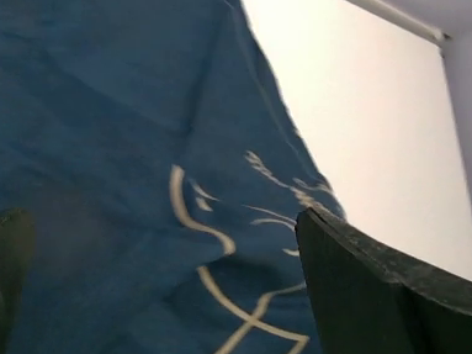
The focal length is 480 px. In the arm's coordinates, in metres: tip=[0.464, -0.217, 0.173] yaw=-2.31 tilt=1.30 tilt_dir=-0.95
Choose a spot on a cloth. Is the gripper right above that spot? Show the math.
Cloth: at (32, 107)
Where the gripper would land: (7, 269)
Offset right in the image ~ 0.004 m
Offset up in the image ~ 0.098 m
Image right, in the arm's axes = (cos(yaw), sin(yaw)) = (cos(-2.31), sin(-2.31)) = (-0.674, -0.739)
Image up, in the arm's axes = (-sin(yaw), cos(yaw)) = (0.739, -0.674)
Move = offset right * image right + offset up * image up = 0.004 * (-0.674, -0.739) + 0.098 * (0.739, -0.674) = (0.070, -0.069) m
New position = tip + move = (0.464, -0.217) + (0.070, -0.069) = (0.534, -0.286) m
Length of the move = sqrt(0.070**2 + (-0.069)**2) = 0.098 m
Lined up (within 0.02 m)? 0.098 >= 0.02, so no
